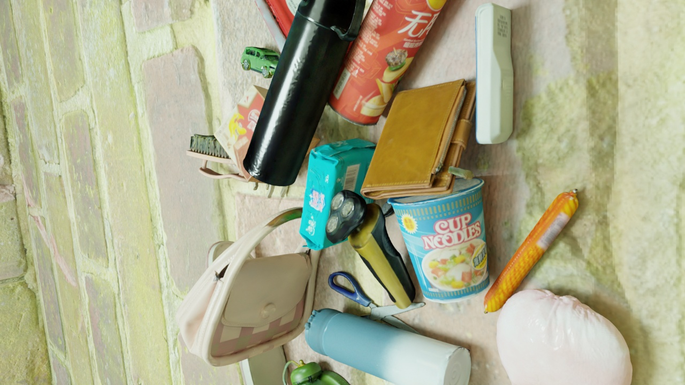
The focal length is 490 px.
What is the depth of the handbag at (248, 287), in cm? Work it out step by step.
Edge pixels: (178, 325), (321, 253)
Real span across the line of sight ≈ 22.1 cm
Span in the image = √((321 - 178)² + (325 - 253)²) = 160 px
Distance from the camera = focal length · real span / span in the image = 490 · 22.1 / 160 = 67.7 cm
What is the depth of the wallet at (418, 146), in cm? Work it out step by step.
Edge pixels: (473, 81), (364, 195)
Real span across the line of sight ≈ 16.0 cm
Span in the image = √((473 - 364)² + (195 - 81)²) = 158 px
Distance from the camera = focal length · real span / span in the image = 490 · 16.0 / 158 = 49.6 cm
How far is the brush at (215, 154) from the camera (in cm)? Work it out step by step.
Edge pixels: (191, 136), (248, 181)
Real span across the line of sight ≈ 12.0 cm
Span in the image = √((248 - 191)² + (181 - 136)²) = 73 px
Distance from the camera = focal length · real span / span in the image = 490 · 12.0 / 73 = 80.5 cm
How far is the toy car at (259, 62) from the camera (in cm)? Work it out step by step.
Edge pixels: (241, 54), (276, 66)
Real span across the line of sight ≈ 5.3 cm
Span in the image = √((276 - 241)² + (66 - 54)²) = 37 px
Distance from the camera = focal length · real span / span in the image = 490 · 5.3 / 37 = 70.2 cm
